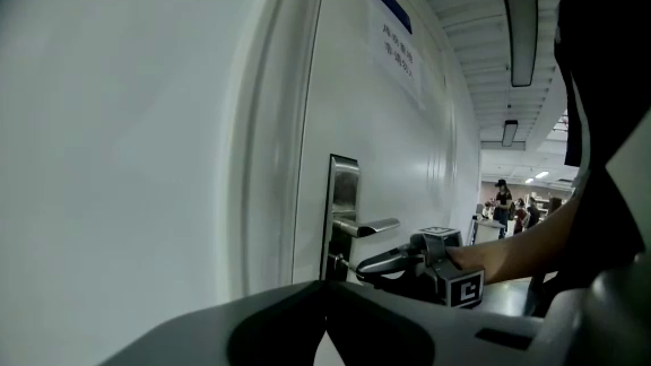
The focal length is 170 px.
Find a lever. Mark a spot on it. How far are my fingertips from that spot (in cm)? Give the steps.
Where the fingertips would meet: at (332, 277), depth ≈ 11.0 cm
Lever: at (356, 229), depth ≈ 28.3 cm
Forward = object depth - fingertip depth = 28.3 - 11.0 = 17.3 cm
Right of the fingertips ≈ 5.3 cm
Down from the fingertips ≈ 0.0 cm
Straight-line distance = √(forward² + right² + down²) = √(17.3² + 5.3² + 0.0²) = 18.1 cm
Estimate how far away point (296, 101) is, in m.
0.238
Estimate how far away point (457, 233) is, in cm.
25.3
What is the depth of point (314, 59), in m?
0.252
